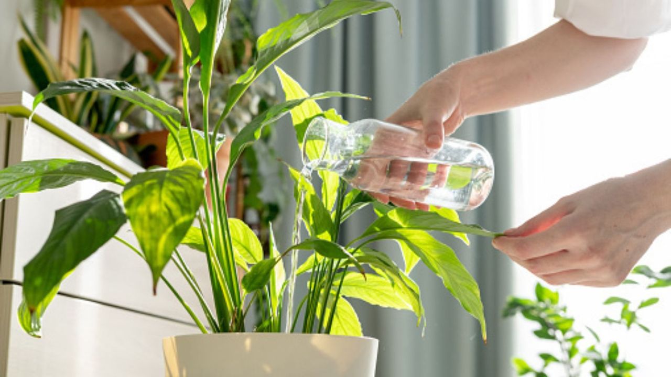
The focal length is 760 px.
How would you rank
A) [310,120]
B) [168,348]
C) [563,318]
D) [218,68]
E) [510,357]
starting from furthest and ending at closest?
[218,68]
[510,357]
[563,318]
[310,120]
[168,348]

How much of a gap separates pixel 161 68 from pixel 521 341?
1368 mm

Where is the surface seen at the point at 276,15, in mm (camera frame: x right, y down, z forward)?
(-215, -625, 2736)

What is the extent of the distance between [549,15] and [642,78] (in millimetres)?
377

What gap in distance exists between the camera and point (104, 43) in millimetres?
2387

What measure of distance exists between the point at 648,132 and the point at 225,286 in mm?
1785

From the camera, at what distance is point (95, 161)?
137cm

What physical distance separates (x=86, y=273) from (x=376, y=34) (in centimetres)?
157

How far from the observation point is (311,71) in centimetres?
267

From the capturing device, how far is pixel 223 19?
33.1 inches

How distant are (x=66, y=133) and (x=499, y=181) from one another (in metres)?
1.52

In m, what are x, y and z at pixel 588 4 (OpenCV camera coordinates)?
(0.41, -0.30, 1.24)

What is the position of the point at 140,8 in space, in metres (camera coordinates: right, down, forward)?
(-0.59, -0.54, 2.28)

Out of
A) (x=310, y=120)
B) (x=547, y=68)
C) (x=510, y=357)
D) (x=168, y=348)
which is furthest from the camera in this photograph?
(x=510, y=357)

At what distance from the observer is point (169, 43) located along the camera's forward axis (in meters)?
2.61

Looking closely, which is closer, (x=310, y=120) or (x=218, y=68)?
(x=310, y=120)

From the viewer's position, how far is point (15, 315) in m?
1.09

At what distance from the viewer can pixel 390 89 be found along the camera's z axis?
2.54 meters

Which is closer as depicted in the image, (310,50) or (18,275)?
(18,275)

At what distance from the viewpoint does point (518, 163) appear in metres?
2.44

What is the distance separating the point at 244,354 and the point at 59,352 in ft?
1.95

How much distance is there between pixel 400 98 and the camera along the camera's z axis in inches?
100

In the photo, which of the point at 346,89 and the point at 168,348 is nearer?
the point at 168,348
